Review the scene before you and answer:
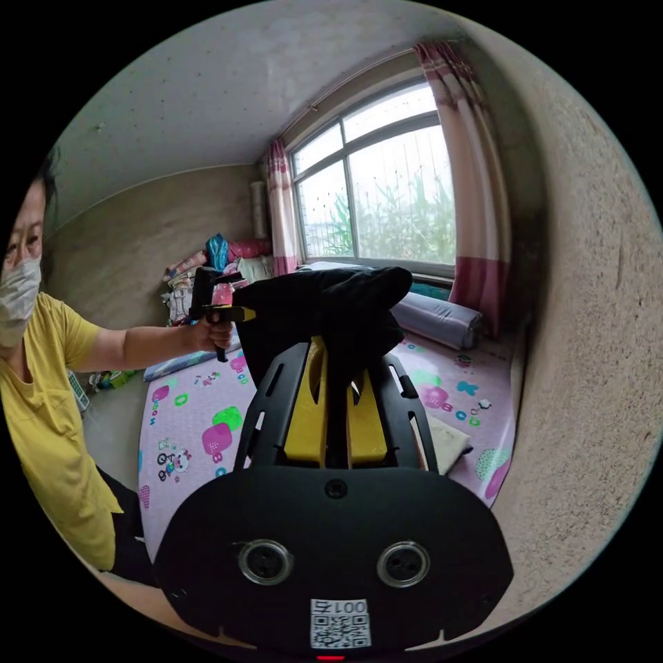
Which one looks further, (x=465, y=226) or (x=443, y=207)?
(x=443, y=207)

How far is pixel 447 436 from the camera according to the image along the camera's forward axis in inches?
15.02

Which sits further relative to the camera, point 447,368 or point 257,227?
point 257,227

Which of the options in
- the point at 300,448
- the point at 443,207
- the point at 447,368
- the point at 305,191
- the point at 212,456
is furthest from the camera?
the point at 305,191

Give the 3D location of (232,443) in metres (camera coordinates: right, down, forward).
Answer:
(-0.351, 0.365, 0.569)

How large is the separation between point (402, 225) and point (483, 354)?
1273 mm

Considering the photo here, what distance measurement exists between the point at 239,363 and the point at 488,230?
58.15 inches

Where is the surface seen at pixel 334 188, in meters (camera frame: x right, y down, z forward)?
(0.016, -1.701, 1.822)

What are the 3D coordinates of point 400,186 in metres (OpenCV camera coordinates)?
(0.579, -1.308, 1.319)

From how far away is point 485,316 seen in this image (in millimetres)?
880

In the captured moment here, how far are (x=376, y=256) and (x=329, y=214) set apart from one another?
0.85m

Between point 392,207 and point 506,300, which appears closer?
point 506,300

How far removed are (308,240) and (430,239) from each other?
69.37 inches

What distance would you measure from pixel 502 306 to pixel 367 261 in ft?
4.31

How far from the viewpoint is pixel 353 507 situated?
40 mm

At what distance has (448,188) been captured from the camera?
1033 mm

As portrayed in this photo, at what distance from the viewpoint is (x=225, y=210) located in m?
2.36

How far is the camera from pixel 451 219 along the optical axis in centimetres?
113.6

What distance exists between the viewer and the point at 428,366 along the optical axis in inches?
31.44

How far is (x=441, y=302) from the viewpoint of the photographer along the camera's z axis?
38.28 inches

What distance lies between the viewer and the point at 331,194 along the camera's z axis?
1895 mm

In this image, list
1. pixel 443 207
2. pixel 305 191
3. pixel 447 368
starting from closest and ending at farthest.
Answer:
pixel 447 368
pixel 443 207
pixel 305 191

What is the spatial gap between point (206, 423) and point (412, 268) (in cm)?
175.1
